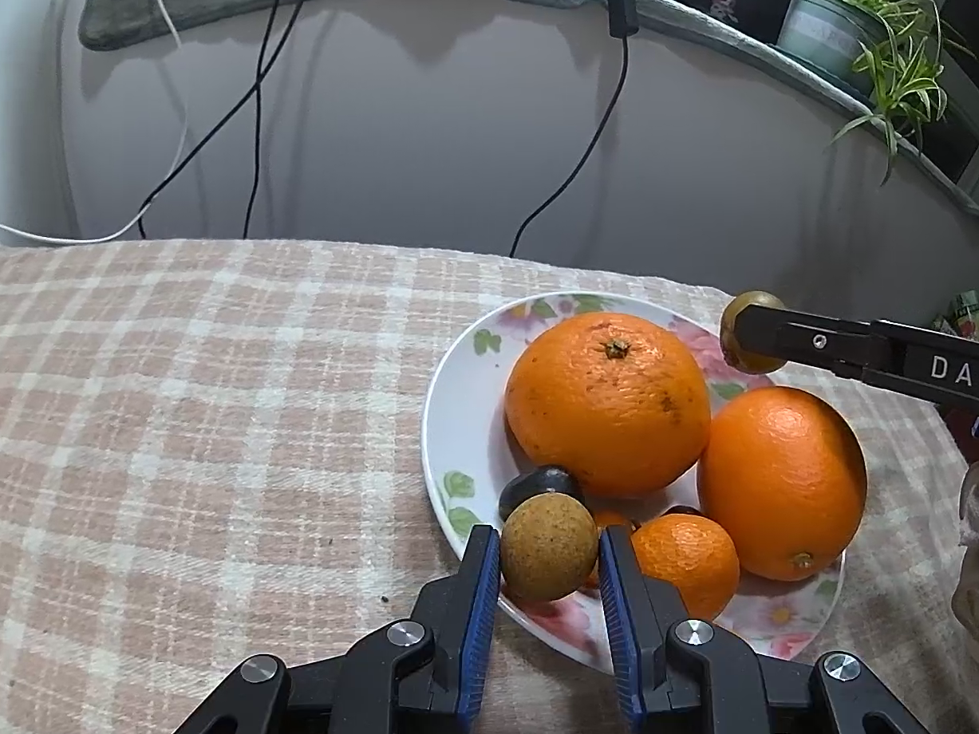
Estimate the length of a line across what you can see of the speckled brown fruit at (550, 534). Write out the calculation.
Real span ≈ 2.7 cm
Edge pixels: (550, 492), (550, 602)
Span in the image = 602 - 492 = 110 px
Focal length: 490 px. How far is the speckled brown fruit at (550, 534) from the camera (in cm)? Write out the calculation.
Depth = focal length · real span / span in the image = 490 · 2.7 / 110 = 12.0 cm
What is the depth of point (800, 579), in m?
0.163
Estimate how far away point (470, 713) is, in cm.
6.9
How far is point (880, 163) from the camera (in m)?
0.413
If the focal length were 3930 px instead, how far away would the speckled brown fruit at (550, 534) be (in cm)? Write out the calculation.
Depth = focal length · real span / span in the image = 3930 · 2.7 / 110 = 96.5 cm
